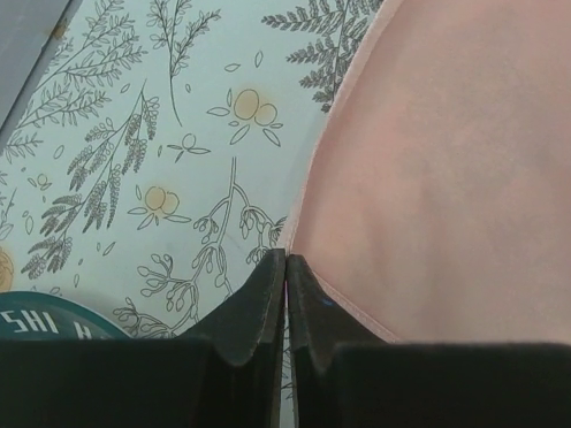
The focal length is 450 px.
Estimate how far from the lens the point at (x=324, y=77) is. Report lengths in cm. Number only.

17.6

I'd like to know the distance between the point at (x=317, y=348) and the point at (x=231, y=124). Report lengths in cm. Number only.

13.3

hey which is further back, the point at (x=317, y=348) or the point at (x=231, y=124)

point at (x=231, y=124)

If I'm looking through this camera, how far away is the point at (x=191, y=304), in cm? Number only.

19.1

Report the depth value at the point at (x=451, y=167). Report lengths in cm. Number only.

15.8

The point at (x=504, y=150) is how far from the camera, in cm? Number only.

15.3

